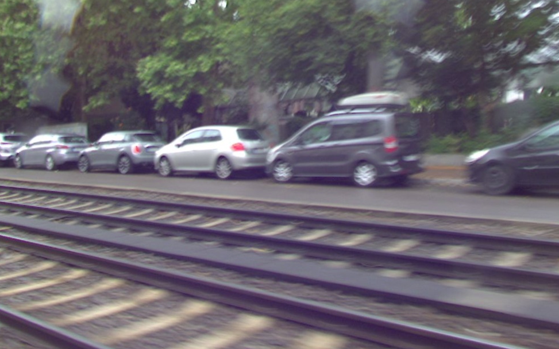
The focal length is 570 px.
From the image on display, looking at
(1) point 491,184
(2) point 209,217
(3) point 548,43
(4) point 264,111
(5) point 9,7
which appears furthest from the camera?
(5) point 9,7

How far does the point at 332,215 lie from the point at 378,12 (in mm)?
9254

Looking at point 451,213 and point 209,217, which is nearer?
point 451,213

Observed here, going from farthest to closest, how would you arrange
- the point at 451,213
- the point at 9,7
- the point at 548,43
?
the point at 9,7, the point at 548,43, the point at 451,213

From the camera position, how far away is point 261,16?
17.9 metres

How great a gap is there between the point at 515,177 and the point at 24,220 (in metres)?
8.71

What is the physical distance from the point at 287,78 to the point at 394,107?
766cm

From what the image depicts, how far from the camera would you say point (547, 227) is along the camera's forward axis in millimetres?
6997

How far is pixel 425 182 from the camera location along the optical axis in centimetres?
1376

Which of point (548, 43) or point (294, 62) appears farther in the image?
point (294, 62)

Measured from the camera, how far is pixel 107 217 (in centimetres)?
899

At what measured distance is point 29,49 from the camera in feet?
91.8

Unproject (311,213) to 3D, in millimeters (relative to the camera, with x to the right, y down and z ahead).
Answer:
(496, 581, 8991)

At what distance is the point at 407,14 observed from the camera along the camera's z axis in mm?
17014

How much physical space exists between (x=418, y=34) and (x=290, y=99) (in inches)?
534

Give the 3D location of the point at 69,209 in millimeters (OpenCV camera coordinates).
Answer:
(-4074, 658, 11171)

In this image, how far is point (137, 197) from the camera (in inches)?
432

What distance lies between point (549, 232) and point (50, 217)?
7.49 metres

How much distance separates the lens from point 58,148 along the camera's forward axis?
2202cm

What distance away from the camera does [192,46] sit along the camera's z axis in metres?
23.1

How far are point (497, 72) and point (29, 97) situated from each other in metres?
21.5

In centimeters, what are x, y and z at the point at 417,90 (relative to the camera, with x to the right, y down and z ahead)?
(409, -240, 1684)

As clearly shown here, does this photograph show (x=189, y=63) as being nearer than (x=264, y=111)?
Yes
